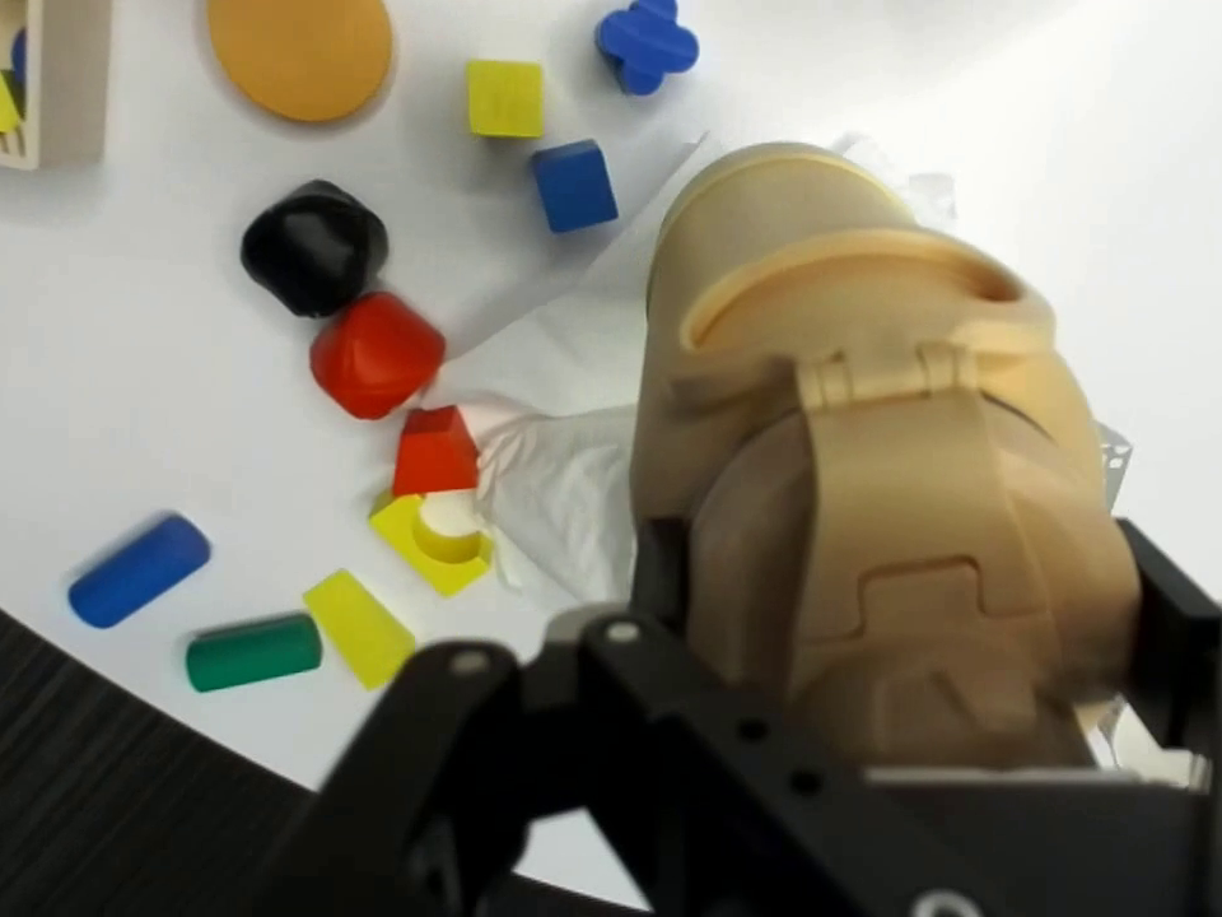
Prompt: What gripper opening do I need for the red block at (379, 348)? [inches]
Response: 2.2 in.

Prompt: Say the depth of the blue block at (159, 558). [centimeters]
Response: 47.3 cm.

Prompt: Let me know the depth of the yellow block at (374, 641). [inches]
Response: 20.2 in.

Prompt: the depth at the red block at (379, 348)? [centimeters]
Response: 43.1 cm.

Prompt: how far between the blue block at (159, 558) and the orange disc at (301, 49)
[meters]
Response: 0.259 m.

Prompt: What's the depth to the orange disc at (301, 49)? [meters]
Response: 0.400 m.

